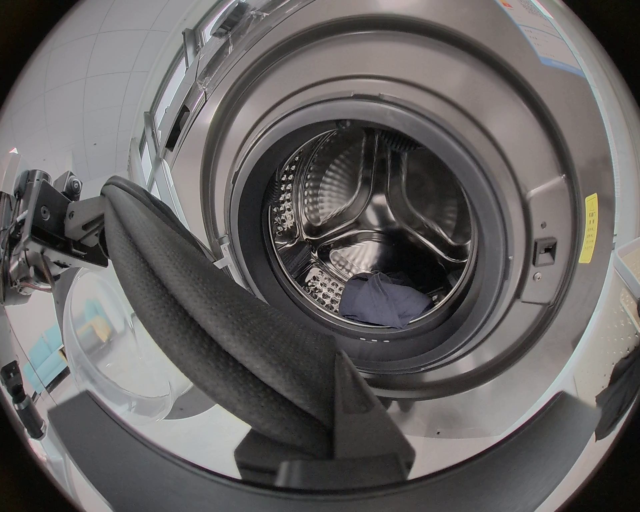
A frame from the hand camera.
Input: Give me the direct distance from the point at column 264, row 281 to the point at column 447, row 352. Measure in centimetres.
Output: roughly 27.0 centimetres
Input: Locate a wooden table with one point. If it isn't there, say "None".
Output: None
